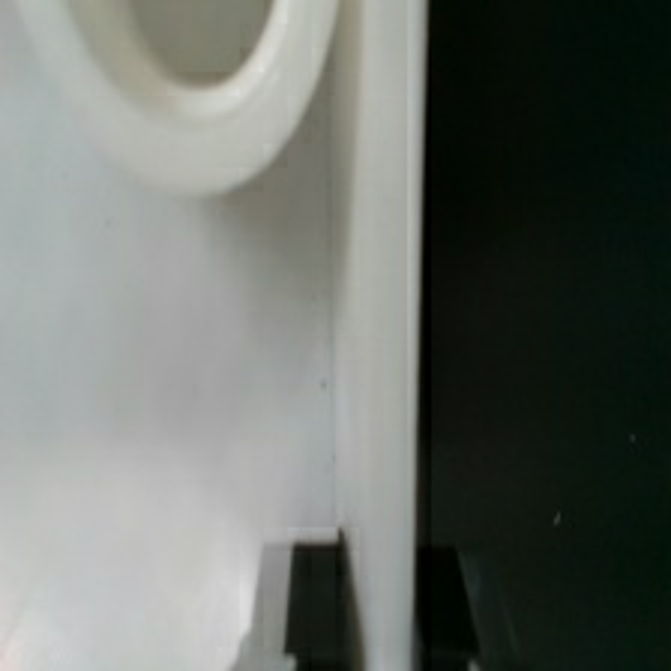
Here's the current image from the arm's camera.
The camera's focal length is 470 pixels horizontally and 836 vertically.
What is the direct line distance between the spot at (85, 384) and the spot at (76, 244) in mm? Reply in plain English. Measured point to point, the spot at (85, 384) and the spot at (76, 244) are 16mm apart.
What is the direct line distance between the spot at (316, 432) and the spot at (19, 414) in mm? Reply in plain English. Measured point to point, the spot at (316, 432) and the spot at (19, 414) are 59mm apart.
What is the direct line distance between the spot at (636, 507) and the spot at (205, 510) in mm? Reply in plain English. Measured point to point, the spot at (636, 507) and the spot at (205, 510) are 101mm apart.
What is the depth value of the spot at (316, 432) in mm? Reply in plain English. The spot at (316, 432) has a depth from the camera of 105mm.
